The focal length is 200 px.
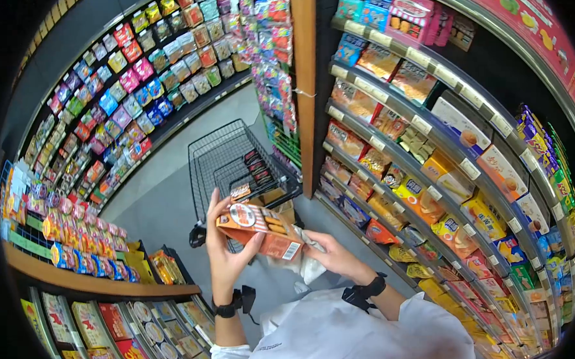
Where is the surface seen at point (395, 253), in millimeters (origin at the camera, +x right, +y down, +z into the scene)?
(771, 535, 1212)

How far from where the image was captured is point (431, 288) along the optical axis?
0.993 meters

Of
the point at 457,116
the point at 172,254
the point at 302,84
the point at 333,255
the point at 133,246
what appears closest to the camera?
the point at 333,255

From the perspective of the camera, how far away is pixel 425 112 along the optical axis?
1.537 ft

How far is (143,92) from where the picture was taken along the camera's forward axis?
1.600 meters

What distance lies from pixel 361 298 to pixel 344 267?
9.4 centimetres

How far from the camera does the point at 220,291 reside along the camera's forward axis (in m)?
0.305

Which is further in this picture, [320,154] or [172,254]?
[172,254]

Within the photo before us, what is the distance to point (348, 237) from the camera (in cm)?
155.3

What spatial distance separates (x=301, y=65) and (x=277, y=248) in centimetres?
60.4

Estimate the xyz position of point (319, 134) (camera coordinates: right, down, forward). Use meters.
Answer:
(0.158, -0.228, 0.976)

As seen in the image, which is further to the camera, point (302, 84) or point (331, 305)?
point (302, 84)

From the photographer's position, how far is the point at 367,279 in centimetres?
33.6

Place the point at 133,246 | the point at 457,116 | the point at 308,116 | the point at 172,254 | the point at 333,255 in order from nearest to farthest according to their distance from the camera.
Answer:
the point at 333,255
the point at 457,116
the point at 308,116
the point at 133,246
the point at 172,254

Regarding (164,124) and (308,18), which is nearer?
(308,18)

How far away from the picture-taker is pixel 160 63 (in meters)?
1.507

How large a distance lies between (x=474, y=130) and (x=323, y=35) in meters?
0.545

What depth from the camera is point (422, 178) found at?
632 millimetres

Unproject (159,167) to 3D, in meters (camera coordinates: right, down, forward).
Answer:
(-1.417, -0.139, 1.862)

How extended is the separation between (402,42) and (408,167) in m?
0.472

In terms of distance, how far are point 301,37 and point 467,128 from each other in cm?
57.2

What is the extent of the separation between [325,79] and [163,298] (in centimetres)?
152.7

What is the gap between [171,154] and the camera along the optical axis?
192.3cm
